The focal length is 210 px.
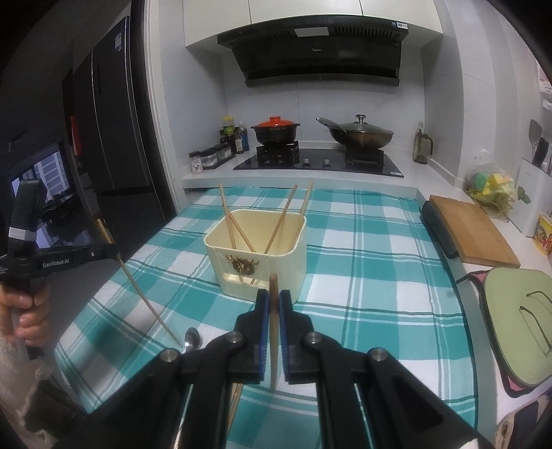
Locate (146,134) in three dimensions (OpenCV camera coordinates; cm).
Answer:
(-57.8, -48.1, 76.3)

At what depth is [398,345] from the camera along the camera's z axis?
26.9cm

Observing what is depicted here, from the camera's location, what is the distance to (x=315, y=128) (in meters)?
1.15

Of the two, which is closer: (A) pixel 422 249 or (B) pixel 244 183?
(A) pixel 422 249

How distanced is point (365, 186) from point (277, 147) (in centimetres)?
50.8

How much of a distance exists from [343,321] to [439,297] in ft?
0.72

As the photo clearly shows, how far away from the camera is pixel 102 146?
0.92m

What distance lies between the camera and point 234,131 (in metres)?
1.19

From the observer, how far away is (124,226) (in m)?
1.27

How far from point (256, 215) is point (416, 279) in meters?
0.37

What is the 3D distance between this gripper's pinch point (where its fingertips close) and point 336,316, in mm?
259

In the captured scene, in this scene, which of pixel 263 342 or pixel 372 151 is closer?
pixel 263 342

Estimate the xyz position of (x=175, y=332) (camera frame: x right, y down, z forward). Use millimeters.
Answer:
(-178, 173, 337)

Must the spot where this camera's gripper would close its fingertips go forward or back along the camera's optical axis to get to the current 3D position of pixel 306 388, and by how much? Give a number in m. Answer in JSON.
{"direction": "forward", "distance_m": 0.114}

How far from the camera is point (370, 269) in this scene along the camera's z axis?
0.42 metres

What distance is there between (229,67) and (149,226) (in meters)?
1.15

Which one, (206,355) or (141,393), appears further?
(206,355)

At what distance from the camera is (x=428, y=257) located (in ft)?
1.38

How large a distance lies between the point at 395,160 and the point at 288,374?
117.5 centimetres

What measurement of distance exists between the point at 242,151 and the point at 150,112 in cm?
64.7

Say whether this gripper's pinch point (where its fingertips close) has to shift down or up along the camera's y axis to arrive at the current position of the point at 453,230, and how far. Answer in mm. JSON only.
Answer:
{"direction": "up", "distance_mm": 57}

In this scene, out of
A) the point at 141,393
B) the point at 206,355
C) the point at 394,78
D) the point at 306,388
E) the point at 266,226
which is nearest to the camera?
the point at 141,393

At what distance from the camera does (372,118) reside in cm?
99.4

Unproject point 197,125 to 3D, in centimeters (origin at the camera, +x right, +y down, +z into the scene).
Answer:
(-40.0, -61.1, 97.6)

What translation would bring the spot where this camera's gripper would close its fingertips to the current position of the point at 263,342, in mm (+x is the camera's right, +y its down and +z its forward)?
(-5, 4, -52)

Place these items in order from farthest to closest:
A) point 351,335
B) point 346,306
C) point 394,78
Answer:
point 394,78 → point 346,306 → point 351,335

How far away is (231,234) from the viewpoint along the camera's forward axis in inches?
16.47
